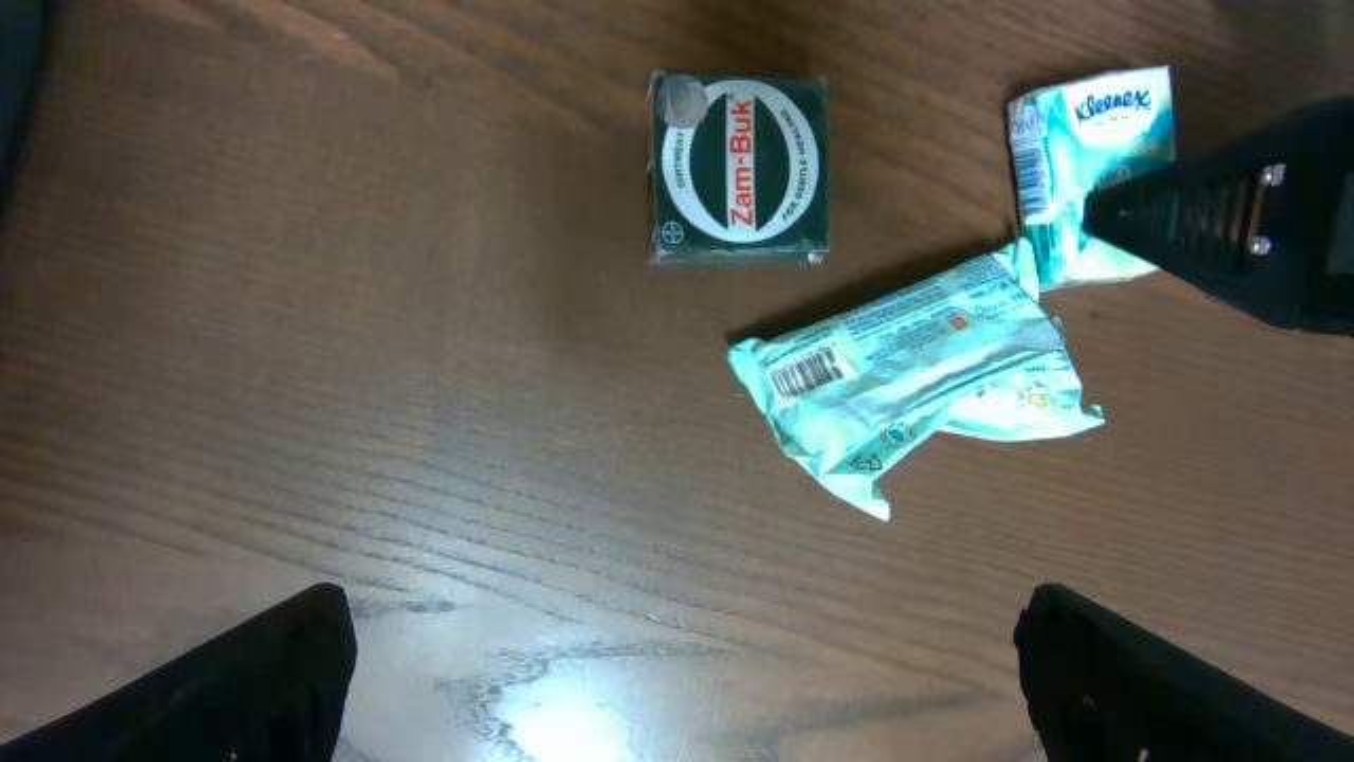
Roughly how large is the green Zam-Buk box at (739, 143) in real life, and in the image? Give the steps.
Real size ≈ 6.4 cm
Opposite edges: (739, 77), (739, 263)
Size in pixels = 263 - 77 = 186 px
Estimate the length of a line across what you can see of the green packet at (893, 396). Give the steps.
Real size ≈ 10.7 cm
Opposite edges: (779, 445), (1058, 326)
Size in pixels = √((1058 - 779)² + (445 - 326)²) = 303 px
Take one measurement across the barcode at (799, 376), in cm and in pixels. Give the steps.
Real size ≈ 2.4 cm
Opposite edges: (775, 387), (837, 360)
Size in pixels = √((837 - 775)² + (387 - 360)²) = 68 px
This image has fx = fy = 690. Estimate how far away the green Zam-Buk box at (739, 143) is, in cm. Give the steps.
Depth = focal length × real size / size in pixels = 690 × 6.4 / 186 = 23.7 cm
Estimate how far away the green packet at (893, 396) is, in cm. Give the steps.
Depth = focal length × real size / size in pixels = 690 × 10.7 / 303 = 24.4 cm
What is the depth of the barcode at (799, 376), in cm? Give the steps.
Depth = focal length × real size / size in pixels = 690 × 2.4 / 68 = 24.4 cm
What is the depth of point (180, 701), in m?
0.07
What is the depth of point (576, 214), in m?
0.26
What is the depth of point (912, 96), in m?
0.27
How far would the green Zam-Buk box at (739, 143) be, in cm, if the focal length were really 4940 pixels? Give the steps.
Depth = focal length × real size / size in pixels = 4940 × 6.4 / 186 = 170.0 cm
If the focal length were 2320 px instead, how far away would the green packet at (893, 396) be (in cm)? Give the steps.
Depth = focal length × real size / size in pixels = 2320 × 10.7 / 303 = 81.9 cm
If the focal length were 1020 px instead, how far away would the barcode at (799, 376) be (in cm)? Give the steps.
Depth = focal length × real size / size in pixels = 1020 × 2.4 / 68 = 36.0 cm
